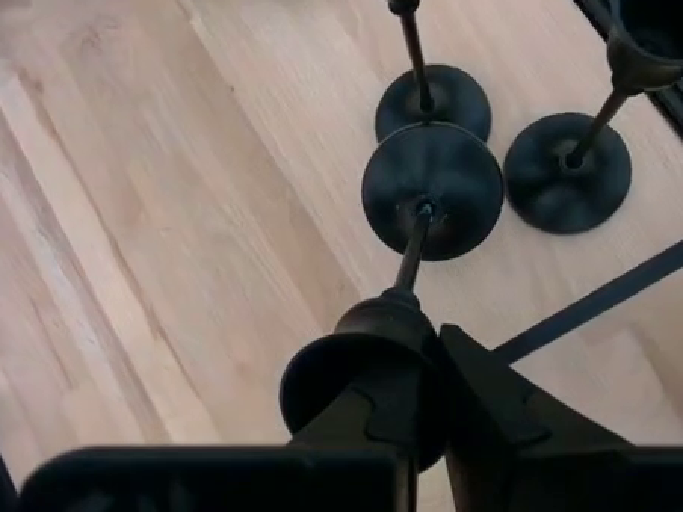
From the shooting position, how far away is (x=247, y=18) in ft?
1.648

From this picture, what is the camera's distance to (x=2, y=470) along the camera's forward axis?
0.537 metres

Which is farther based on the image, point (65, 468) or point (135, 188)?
point (135, 188)

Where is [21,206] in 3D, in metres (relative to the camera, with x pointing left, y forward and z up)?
(0.350, 0.559, 0.055)

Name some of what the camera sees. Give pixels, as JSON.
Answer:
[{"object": "held holder", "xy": [428, 191]}]

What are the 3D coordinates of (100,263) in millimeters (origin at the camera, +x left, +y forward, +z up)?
(250, 525, -8)

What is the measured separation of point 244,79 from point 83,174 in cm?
20.4

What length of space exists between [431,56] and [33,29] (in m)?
0.508

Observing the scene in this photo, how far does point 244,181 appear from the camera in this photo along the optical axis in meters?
0.488

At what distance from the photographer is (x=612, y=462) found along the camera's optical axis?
36 millimetres

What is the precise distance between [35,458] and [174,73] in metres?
0.428

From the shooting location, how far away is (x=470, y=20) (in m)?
0.293

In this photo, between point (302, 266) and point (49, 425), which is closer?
point (302, 266)

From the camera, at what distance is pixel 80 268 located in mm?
532

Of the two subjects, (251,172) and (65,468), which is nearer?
(65,468)

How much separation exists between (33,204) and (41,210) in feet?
0.041

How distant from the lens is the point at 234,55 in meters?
0.503

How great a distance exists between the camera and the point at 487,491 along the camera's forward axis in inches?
2.54
